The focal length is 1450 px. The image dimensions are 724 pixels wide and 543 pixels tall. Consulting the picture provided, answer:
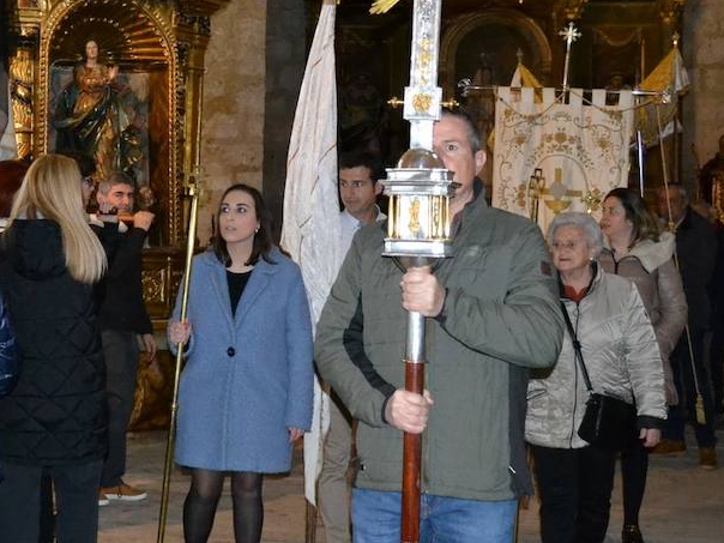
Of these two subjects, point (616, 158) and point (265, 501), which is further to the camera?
point (616, 158)

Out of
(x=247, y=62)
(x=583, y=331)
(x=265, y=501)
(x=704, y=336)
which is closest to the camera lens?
(x=583, y=331)

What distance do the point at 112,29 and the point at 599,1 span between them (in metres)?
11.2

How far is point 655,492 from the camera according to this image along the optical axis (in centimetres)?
865

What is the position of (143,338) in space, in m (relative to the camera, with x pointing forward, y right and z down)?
(7.36, -1.12, 0.34)

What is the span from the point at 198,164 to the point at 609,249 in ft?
9.29

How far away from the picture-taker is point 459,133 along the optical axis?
12.0ft

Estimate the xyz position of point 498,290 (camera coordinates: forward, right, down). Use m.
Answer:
(3.60, 0.33, 0.04)

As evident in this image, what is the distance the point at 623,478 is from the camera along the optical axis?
6889 mm

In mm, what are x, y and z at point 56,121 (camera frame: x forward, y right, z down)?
(10140, -2171, -1065)

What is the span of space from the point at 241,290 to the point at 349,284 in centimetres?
181

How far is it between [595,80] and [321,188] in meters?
14.6

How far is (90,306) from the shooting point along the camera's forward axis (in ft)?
16.4

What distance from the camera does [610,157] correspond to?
12.1 meters

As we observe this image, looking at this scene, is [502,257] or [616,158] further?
[616,158]

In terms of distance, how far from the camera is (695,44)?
2031 centimetres

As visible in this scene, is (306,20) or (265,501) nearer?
(265,501)

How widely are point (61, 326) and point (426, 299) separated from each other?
6.57 ft

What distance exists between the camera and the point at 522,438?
3.73 metres

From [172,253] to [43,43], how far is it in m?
1.79

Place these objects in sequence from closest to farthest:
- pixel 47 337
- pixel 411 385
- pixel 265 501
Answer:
pixel 411 385
pixel 47 337
pixel 265 501

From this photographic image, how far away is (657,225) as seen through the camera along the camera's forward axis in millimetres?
7982

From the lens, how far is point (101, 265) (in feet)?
16.3
